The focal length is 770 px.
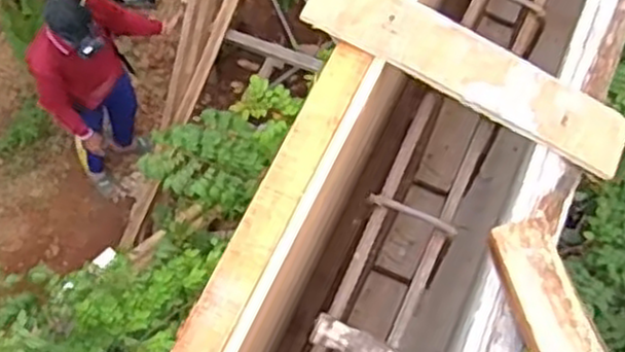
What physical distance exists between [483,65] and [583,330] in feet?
0.88

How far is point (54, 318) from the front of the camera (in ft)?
6.75

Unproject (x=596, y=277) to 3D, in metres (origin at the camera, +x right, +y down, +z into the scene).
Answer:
(0.642, 0.228, 1.787)

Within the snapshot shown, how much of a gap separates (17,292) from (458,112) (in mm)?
1576

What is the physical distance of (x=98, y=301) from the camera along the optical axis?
81.12 inches

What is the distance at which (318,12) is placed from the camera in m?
0.74

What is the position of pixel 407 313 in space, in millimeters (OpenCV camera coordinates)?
(92, 133, 753)

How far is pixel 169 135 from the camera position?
8.250ft

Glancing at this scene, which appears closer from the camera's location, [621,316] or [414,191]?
[414,191]

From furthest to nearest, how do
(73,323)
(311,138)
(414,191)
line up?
(73,323), (414,191), (311,138)

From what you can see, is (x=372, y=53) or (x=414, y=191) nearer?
(x=372, y=53)

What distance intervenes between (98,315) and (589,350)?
1.61m

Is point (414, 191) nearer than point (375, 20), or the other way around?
point (375, 20)

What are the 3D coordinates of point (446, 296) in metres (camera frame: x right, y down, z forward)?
(0.169, 0.153, 0.988)

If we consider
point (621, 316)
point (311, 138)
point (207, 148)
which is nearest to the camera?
point (311, 138)

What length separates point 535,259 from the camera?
2.268ft

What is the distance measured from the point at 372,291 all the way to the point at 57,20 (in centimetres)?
213.6

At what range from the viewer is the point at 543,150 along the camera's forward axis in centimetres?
76.9

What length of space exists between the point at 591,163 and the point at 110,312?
5.119ft

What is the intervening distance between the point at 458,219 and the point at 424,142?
0.11 meters

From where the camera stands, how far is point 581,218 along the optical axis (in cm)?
187.9

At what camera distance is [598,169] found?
763 mm

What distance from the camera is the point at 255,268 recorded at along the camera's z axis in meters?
0.67
